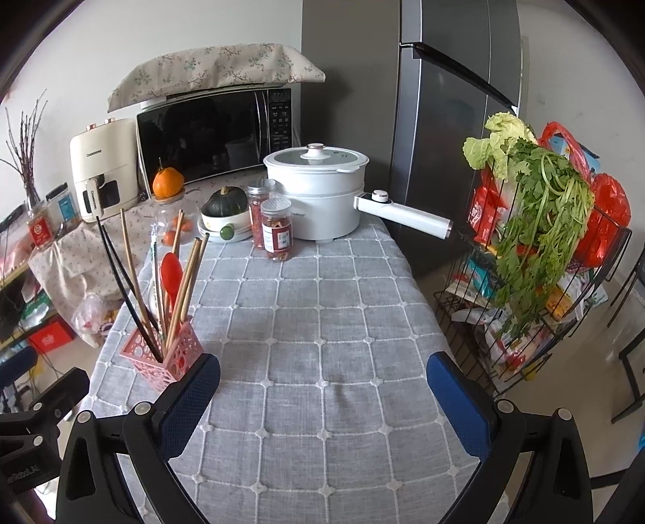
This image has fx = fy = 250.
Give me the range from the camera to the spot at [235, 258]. ~49.6 cm.
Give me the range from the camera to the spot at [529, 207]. ~19.6 cm.
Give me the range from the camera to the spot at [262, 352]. ~33.4 cm.
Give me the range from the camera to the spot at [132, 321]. ~35.1 cm.
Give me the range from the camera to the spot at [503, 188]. ~30.6 cm.
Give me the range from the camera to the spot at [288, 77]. ~49.5 cm.
